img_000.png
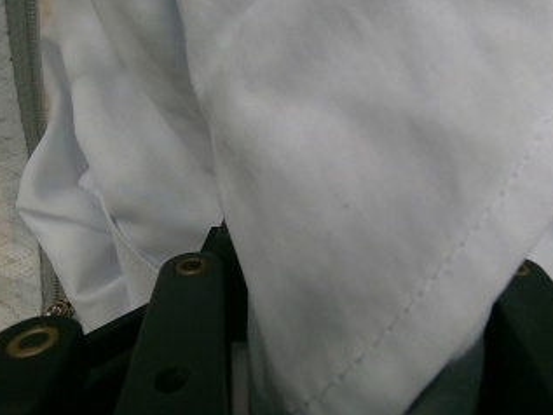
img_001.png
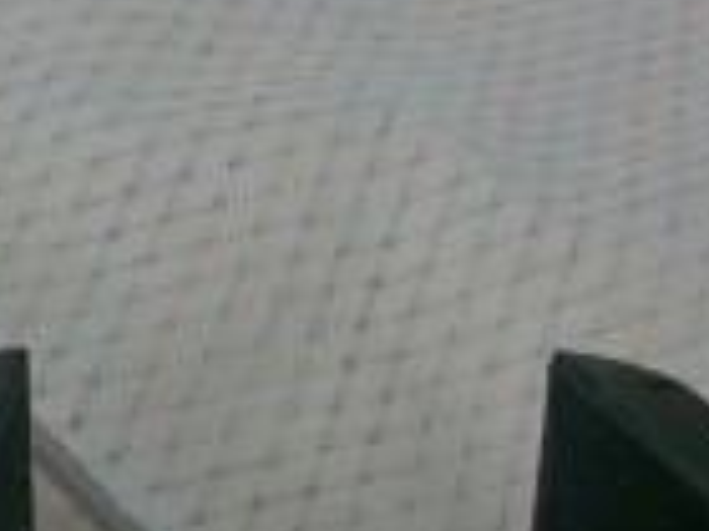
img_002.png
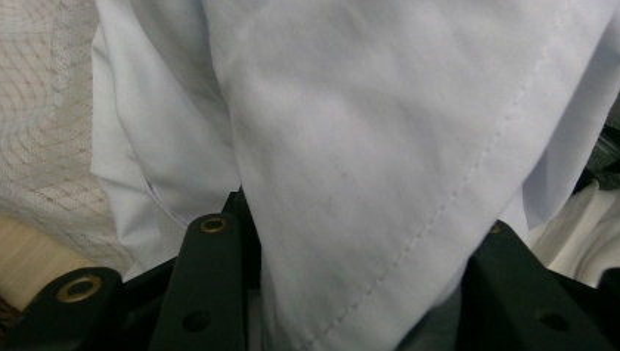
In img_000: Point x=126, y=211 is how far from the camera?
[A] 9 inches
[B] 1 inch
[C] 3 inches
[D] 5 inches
[D] 5 inches
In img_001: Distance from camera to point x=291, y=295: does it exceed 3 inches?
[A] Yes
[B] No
[A] Yes
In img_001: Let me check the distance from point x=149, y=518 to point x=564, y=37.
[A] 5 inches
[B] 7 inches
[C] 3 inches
[A] 5 inches
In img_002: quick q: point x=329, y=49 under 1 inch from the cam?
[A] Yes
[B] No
[B] No
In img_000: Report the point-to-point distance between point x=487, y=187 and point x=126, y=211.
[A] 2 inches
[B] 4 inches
[B] 4 inches
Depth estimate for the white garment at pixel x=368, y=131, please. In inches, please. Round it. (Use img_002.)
2 inches
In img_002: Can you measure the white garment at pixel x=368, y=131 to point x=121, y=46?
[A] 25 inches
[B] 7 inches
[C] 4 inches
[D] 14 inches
[C] 4 inches
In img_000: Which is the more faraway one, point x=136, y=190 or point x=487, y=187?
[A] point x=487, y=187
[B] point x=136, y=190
[B] point x=136, y=190
